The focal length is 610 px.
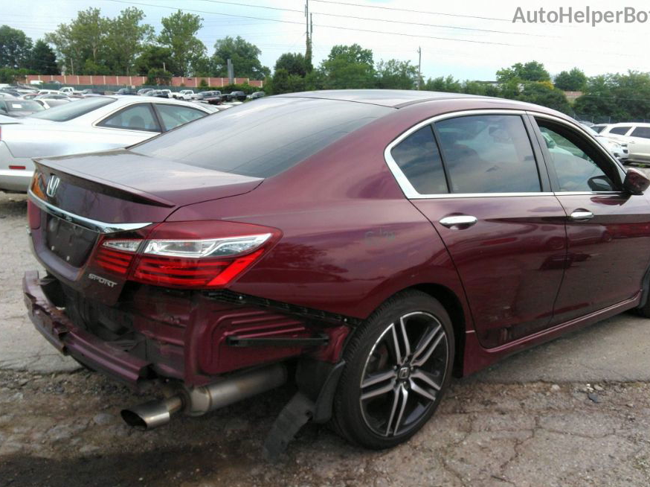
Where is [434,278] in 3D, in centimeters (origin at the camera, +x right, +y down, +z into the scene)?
(51, 16, 280)

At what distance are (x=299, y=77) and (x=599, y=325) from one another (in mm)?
37388

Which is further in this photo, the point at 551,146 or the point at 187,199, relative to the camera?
the point at 551,146

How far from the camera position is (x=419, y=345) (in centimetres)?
289

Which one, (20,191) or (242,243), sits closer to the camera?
(242,243)

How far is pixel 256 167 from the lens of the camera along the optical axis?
272 centimetres

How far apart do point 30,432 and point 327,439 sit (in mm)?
1461

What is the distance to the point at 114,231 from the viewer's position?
235cm

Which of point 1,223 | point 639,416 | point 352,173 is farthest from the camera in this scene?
point 1,223

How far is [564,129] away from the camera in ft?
12.6

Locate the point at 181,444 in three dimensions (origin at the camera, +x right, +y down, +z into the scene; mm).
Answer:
(-693, 970, 2948)

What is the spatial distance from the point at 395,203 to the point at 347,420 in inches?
38.8

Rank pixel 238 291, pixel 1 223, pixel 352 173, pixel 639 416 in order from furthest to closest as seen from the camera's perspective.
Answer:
pixel 1 223 → pixel 639 416 → pixel 352 173 → pixel 238 291

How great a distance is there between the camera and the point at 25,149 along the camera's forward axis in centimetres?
734

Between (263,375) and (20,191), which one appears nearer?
(263,375)

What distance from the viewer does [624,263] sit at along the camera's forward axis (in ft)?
13.4

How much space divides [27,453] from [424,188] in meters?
2.23

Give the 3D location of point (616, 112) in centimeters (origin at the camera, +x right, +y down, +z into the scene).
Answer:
(2285, -1025, 4732)

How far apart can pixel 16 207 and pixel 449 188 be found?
725 centimetres

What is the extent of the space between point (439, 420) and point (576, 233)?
4.50ft

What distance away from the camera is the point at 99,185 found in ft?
8.28

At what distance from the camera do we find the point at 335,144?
9.06 ft

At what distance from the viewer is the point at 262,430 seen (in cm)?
309
